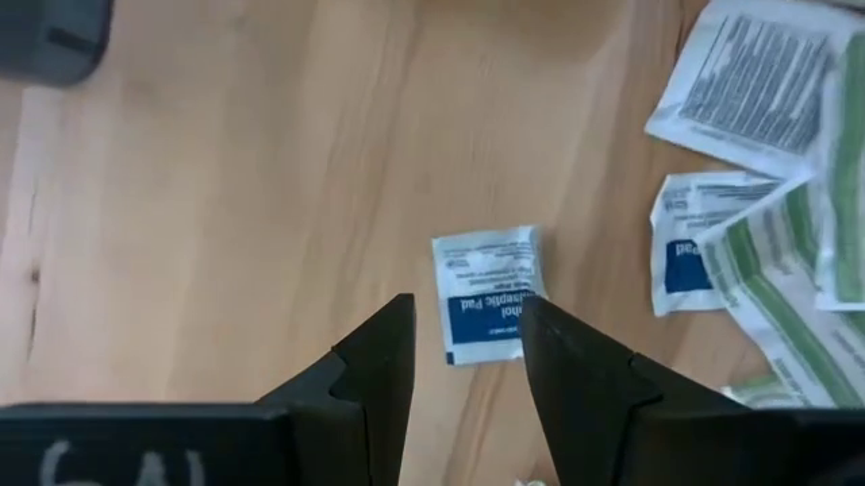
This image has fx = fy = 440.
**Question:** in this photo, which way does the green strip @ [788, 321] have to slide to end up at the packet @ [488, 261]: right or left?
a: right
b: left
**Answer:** b

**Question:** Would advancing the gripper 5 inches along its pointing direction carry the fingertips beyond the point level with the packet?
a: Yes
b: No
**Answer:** a

